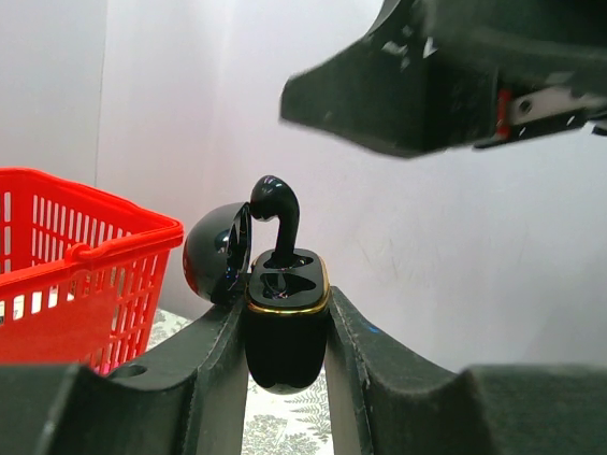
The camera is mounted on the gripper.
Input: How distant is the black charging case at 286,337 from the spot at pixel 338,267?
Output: approx. 590mm
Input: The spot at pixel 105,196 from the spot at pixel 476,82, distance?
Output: approx. 496mm
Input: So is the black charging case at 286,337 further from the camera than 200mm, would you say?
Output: no
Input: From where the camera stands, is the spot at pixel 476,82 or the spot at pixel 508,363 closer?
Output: the spot at pixel 476,82
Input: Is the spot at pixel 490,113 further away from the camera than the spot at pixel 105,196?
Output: no
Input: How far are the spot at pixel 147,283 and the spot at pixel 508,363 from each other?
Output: approx. 544mm
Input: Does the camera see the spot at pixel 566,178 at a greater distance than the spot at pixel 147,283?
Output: yes
